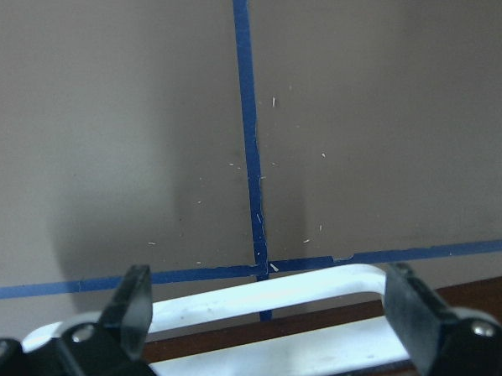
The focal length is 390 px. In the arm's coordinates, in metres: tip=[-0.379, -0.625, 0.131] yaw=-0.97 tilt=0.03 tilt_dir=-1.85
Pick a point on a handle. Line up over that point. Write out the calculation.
Handle: pixel (242, 300)
Where the gripper would land: (256, 185)
Gap right in the picture ≈ -0.011 m
Gap up in the picture ≈ -0.021 m
Picture right, in the arm's axes = (cos(yaw), sin(yaw)) = (cos(-0.97), sin(-0.97)) = (0.565, -0.825)
Picture up, in the arm's axes = (-sin(yaw), cos(yaw)) = (0.825, 0.565)
Move = gap right * picture right + gap up * picture up = -0.011 * (0.565, -0.825) + (-0.021) * (0.825, 0.565) = (-0.024, -0.003) m
Goal = tip + move = (-0.379, -0.625) + (-0.024, -0.003) = (-0.403, -0.628) m
Distance to move = sqrt((-0.024)^2 + (-0.003)^2) = 0.024 m
Lined up before the move (within 0.02 m)? 0.024 >= 0.02, so no
